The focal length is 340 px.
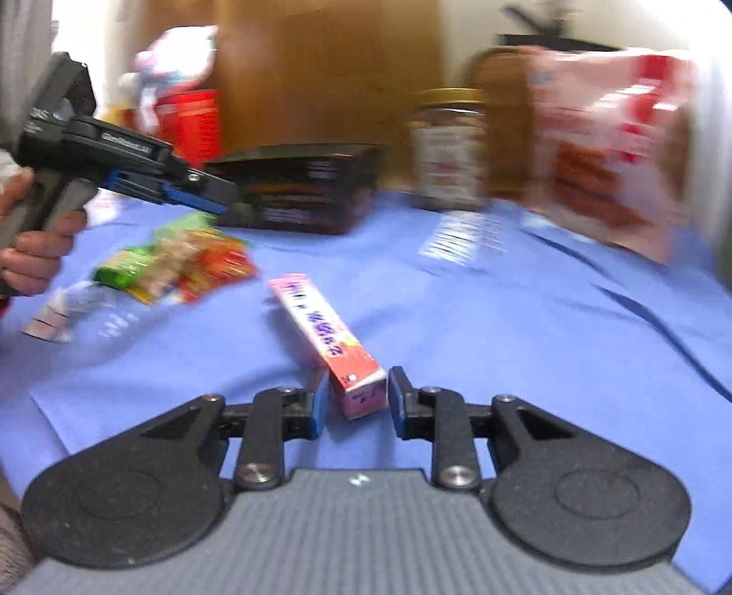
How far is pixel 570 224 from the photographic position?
0.329 metres

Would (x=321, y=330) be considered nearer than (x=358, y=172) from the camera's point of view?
Yes

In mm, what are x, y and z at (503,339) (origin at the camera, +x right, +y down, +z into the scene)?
(95, 31, 204)

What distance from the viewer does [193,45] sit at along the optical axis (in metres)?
0.419

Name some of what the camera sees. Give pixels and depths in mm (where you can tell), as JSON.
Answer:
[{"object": "pink-and-red snack bag", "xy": [613, 151], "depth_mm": 245}, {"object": "wooden panel", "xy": [330, 69], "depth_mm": 448}, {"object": "blue cloth", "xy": [503, 348], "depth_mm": 198}, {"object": "long pink snack box", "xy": [327, 337], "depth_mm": 157}, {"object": "crumpled clear wrapper", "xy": [78, 311]}, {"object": "gold lid", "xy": [450, 97], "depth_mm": 346}]

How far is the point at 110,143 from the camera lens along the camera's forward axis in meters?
0.139

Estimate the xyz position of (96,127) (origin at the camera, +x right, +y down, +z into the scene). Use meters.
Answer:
(-0.146, -0.093, 0.132)

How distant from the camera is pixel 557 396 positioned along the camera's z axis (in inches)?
6.40

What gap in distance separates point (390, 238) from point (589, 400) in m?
0.246

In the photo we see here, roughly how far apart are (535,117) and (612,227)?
0.613 ft

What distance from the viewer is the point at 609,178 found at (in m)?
0.260

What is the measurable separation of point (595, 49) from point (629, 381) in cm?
43.8

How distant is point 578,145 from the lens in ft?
0.931

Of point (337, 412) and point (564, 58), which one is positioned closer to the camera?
point (337, 412)

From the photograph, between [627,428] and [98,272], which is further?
[98,272]

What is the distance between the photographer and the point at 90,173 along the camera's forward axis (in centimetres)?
15.4

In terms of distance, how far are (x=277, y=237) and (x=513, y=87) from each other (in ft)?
1.213

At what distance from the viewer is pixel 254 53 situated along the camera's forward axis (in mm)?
470
